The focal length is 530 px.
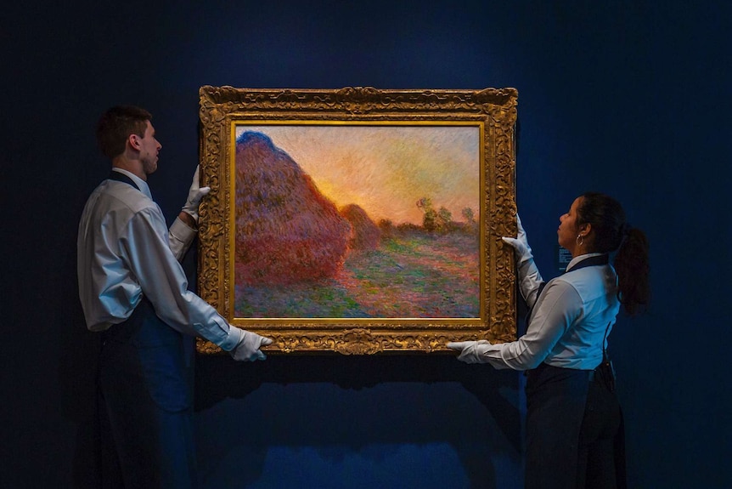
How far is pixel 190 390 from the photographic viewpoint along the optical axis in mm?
2121

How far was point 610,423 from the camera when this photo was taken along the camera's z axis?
180cm

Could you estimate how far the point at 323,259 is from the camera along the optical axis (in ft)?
6.88

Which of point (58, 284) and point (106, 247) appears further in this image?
point (58, 284)

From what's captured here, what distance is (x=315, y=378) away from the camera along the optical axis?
2150mm

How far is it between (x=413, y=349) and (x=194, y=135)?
1216mm

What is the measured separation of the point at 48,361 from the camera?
2.15m

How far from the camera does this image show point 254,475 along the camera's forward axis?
2.14 m

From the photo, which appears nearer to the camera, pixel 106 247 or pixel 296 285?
pixel 106 247

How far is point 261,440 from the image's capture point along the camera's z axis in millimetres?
2143

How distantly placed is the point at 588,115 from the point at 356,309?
4.06ft

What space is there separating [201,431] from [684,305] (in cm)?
203

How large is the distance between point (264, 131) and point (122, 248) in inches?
27.4

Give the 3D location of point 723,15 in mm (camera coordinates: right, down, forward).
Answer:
(1498, -958, 2242)

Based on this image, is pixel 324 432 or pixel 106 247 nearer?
pixel 106 247

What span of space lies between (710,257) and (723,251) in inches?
2.3

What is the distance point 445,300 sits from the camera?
2104 mm

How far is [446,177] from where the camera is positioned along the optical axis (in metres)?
2.11

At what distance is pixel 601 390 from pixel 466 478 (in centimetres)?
70

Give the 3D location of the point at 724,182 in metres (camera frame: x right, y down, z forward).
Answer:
(1.49, -0.26, 2.23)

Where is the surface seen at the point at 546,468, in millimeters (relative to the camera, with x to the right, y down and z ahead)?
(593, 734, 1757)
